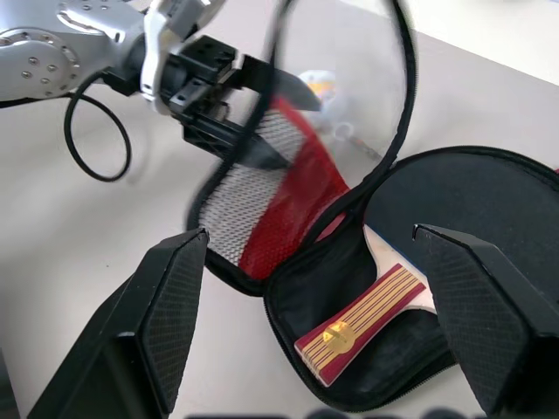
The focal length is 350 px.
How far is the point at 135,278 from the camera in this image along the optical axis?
7.2cm

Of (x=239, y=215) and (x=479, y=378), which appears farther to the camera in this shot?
(x=239, y=215)

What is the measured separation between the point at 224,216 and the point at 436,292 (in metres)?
0.16

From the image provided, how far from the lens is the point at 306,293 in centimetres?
25.7

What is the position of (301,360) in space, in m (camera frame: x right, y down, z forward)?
(0.018, 0.101, 0.227)

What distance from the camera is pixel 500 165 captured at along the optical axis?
318 mm

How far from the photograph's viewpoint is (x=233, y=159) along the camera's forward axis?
228 millimetres

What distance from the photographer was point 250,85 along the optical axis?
27.7 centimetres

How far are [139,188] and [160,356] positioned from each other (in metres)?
0.31

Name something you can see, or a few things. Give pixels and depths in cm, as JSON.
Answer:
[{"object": "flat table tennis paddle", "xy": [365, 321], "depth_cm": 23.4}]

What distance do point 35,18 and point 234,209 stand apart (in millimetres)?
179

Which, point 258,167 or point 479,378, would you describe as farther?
point 258,167

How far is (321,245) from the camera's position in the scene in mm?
279

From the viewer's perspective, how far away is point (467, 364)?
7.8 cm

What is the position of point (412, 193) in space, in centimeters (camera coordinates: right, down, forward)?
(12.5, -1.4, 31.1)

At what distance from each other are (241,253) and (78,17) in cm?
19.7

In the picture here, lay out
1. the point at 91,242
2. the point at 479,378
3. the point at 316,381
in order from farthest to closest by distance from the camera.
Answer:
1. the point at 91,242
2. the point at 316,381
3. the point at 479,378

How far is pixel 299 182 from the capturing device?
10.64 inches
